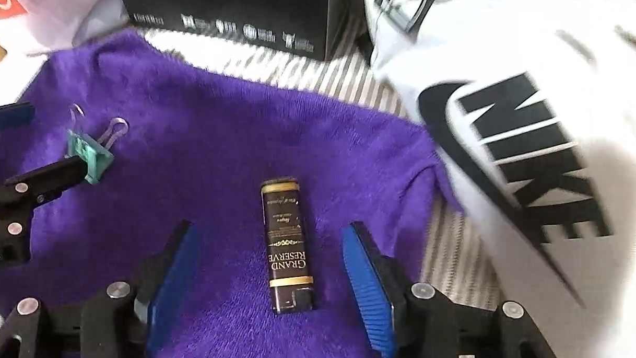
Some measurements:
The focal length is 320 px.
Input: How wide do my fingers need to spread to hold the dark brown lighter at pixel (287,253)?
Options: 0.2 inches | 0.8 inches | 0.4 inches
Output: 0.8 inches
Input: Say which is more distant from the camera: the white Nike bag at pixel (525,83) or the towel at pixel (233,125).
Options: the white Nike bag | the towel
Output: the towel
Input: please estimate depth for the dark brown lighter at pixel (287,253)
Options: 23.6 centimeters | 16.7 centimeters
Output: 16.7 centimeters
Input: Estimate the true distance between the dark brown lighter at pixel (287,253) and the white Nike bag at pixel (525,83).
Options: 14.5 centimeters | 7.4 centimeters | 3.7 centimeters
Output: 14.5 centimeters
